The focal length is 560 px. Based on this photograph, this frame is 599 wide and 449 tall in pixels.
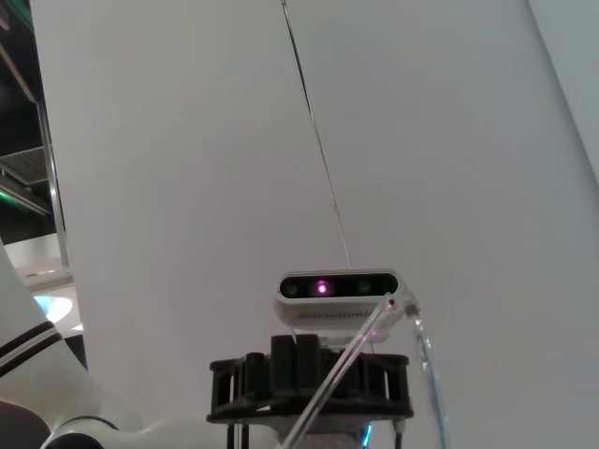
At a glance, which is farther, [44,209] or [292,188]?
[44,209]

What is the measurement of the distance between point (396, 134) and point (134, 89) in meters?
0.36

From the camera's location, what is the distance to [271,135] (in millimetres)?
773

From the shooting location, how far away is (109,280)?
0.75 m

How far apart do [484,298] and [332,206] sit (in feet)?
0.76

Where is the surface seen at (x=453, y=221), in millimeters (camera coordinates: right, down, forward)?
(197, -6, 757)

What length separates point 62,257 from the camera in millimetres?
1897

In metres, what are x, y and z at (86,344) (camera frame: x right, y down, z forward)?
(-0.285, 0.155, 0.742)

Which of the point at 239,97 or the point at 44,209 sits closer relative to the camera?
the point at 239,97

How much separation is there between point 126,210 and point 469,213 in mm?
458

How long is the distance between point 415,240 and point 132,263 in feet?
1.23

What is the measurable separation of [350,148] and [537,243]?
0.909ft

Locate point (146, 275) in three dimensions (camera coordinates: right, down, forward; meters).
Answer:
(-0.211, 0.066, 0.752)

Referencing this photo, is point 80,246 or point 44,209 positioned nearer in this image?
point 80,246

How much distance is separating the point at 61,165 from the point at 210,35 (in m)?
0.27

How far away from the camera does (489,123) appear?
30.35 inches

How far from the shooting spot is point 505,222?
2.479ft

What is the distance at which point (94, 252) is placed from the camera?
2.485 feet

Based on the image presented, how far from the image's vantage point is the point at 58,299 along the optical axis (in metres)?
1.50

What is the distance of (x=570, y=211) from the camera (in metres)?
0.76

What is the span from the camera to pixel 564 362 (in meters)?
0.73
